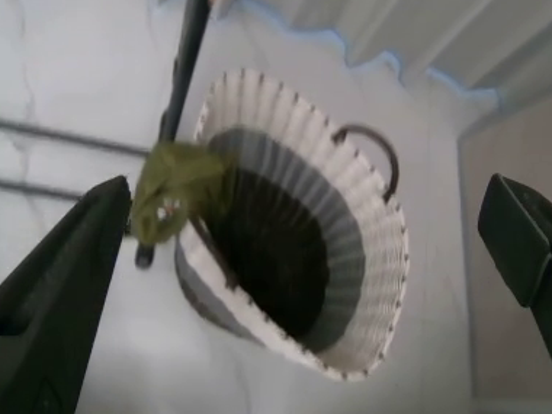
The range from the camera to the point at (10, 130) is 109.6 cm.
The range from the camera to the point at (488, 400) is 123.4 cm.
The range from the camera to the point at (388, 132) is 144.3 cm.
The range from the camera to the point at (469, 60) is 144.9 cm.
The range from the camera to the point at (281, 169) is 100.9 cm.
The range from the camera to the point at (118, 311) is 105.4 cm.
